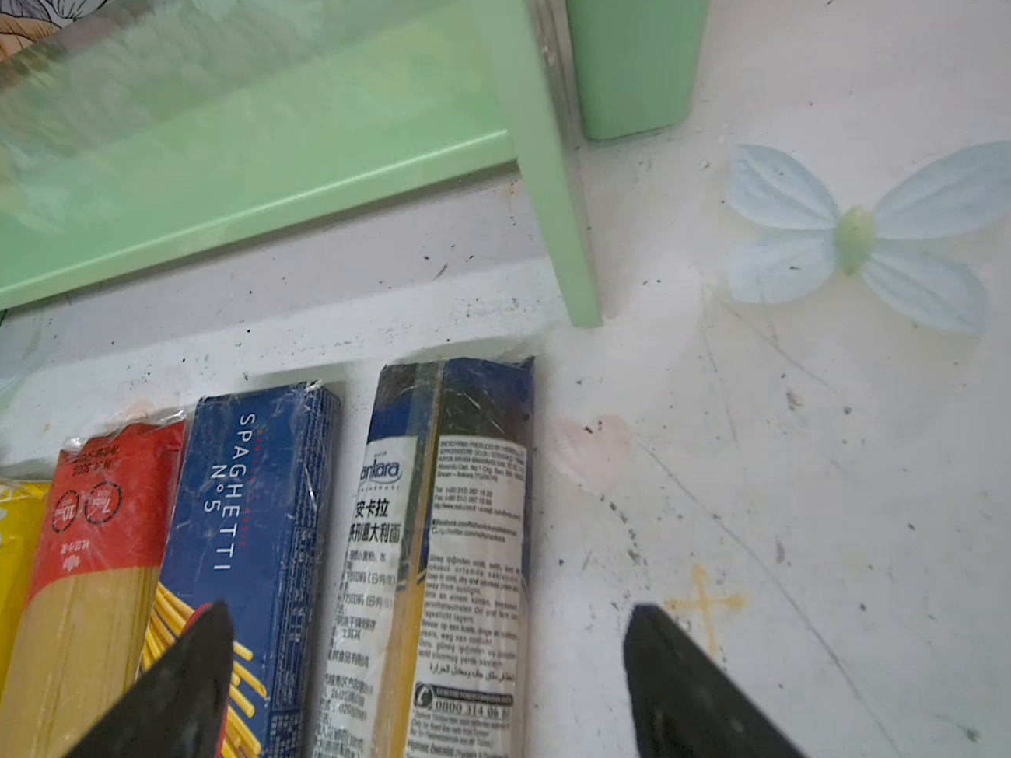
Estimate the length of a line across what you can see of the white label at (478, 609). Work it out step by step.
Physical size ≈ 3.5 cm
Opposite edges: (424, 604), (520, 613)
Size in pixels = sqrt((520 - 424)^2 + (613 - 604)^2) = 96 px
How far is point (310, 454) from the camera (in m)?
0.245
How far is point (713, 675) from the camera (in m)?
0.074
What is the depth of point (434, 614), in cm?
18.6
